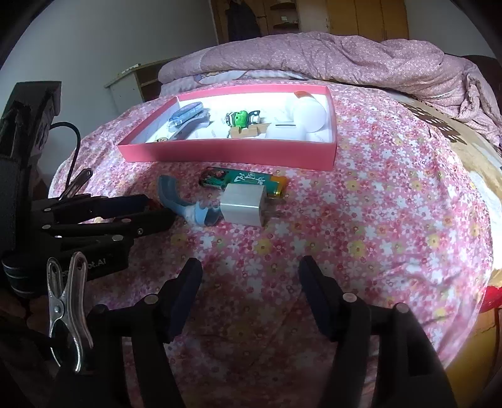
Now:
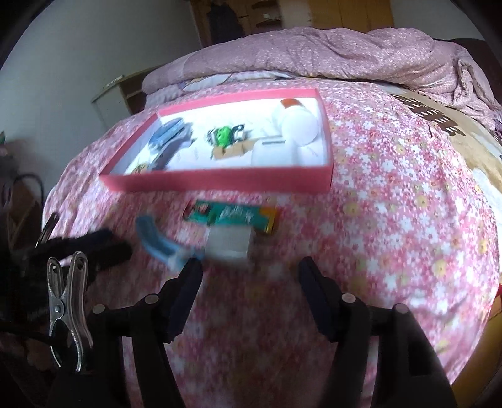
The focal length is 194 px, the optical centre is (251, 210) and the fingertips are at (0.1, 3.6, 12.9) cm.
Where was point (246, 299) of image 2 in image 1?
[253, 252]
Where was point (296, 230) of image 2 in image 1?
[302, 197]
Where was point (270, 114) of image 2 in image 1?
[284, 105]
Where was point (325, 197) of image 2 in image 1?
[328, 173]
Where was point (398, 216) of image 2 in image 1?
[394, 195]
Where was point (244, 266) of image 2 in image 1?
[253, 223]
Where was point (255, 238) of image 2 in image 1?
[265, 199]
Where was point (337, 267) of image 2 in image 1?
[338, 230]
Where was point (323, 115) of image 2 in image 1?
[332, 110]
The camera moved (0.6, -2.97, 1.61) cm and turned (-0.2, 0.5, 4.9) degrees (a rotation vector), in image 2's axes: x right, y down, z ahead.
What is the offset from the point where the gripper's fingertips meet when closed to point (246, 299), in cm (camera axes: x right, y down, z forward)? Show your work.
Same point in image 1: (253, 252)
Lens distortion: too large to triangulate
Depth by eye ~ 11.8 cm
Right of the camera ~ -0.4 cm
Down from the camera ~ 5.9 cm
From the fingertips = (right, down, depth) - fingertips = (-0.4, 5.9, 11.8) - (0.1, 3.6, 12.9) = (-0.5, 2.3, -1.1) cm
Between the fingers? no
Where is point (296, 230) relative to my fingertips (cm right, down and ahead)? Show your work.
Same point in image 1: (302, 197)
Lens distortion: small
With the camera's turn undone = (302, 197) rotated by (0.2, -0.5, -4.9) degrees = (299, 192)
Shift in y = 192 - 230 = -38 px
Pixels from centre = 192 - 210 = -18 px
Depth = (focal length * move down - pixels from centre * move ahead) / shift = (194 * (-2.97) - (-18) * 1.61) / (-38) = (-576.18 - (-28.98)) / (-38) = -547.2 / (-38) = 14.4 cm
Right of the camera = (x - centre x) * depth / focal length = (296 - 251) * 14.4 / 194 = 3.3 cm
Down from the camera = (y - centre y) * depth / focal length = (230 - 210) * 14.4 / 194 = 1.5 cm
From the fingertips = (right, down, depth) - fingertips = (3.3, 1.5, 14.4) - (0.1, 3.6, 12.9) = (3.2, -2.1, 1.5) cm
Between the fingers? no
